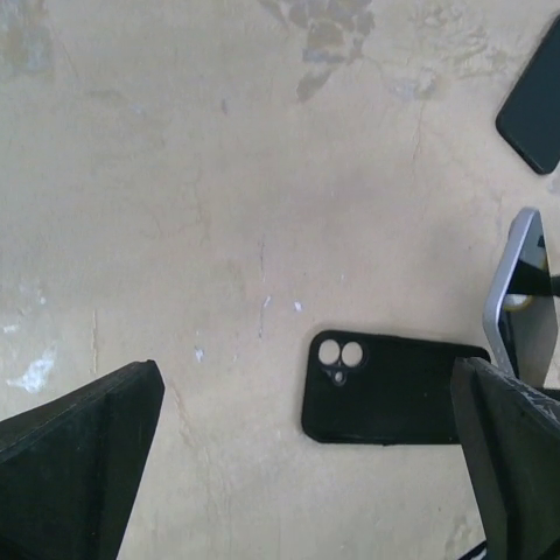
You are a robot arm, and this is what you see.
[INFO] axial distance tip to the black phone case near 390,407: 0.097 metres
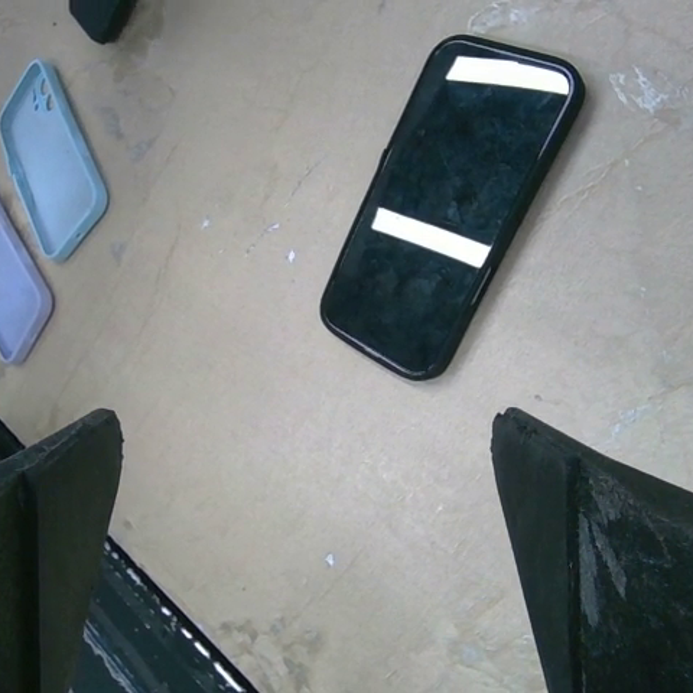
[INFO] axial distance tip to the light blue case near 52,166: 0.329 metres
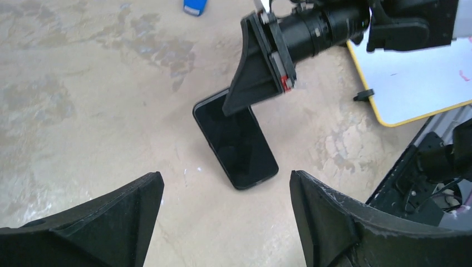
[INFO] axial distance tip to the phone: 0.152 metres
